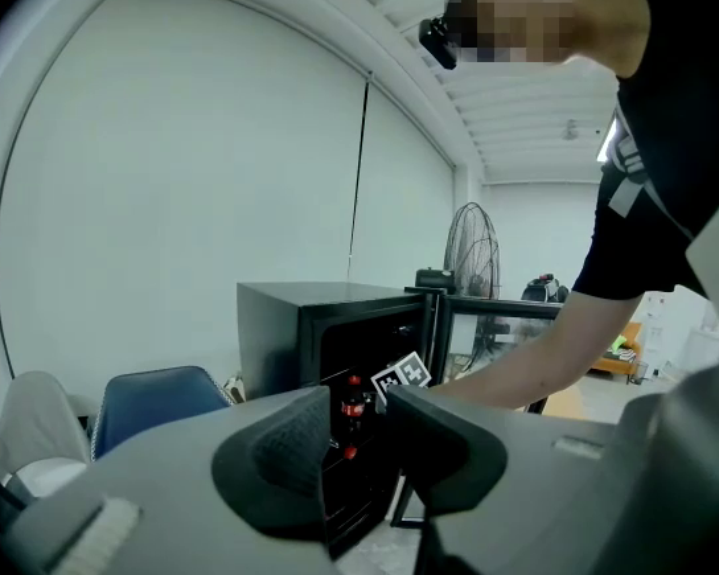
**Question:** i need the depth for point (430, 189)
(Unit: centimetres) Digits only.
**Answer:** 187.2

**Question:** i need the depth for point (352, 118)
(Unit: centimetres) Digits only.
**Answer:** 105.0

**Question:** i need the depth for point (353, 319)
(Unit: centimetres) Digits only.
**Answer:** 30.5

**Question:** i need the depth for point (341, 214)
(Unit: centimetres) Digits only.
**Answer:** 112.3

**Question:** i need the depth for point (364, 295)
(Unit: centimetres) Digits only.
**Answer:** 37.9

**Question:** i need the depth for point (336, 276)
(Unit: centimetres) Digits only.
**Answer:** 116.1

